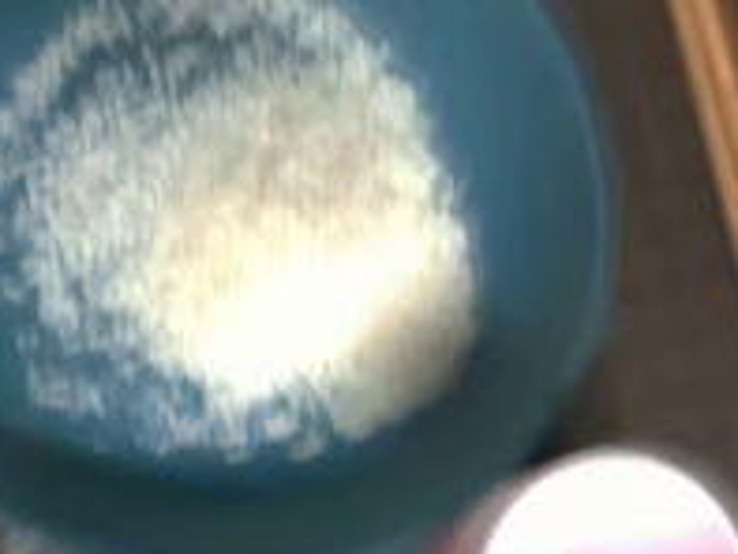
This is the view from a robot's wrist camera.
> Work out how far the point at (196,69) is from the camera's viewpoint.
0.357 m
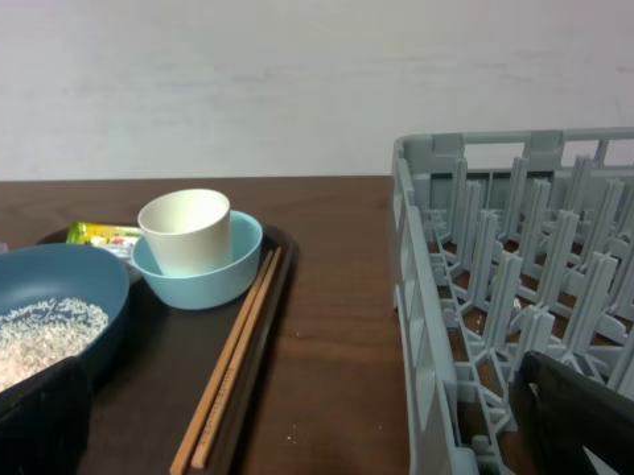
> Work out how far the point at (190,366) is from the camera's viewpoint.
0.319 m
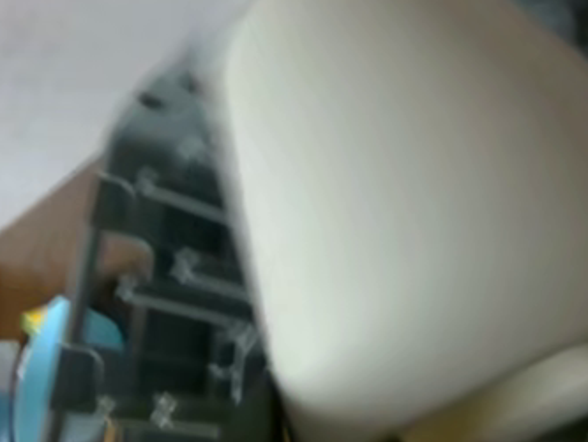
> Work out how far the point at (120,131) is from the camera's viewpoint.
0.326 m
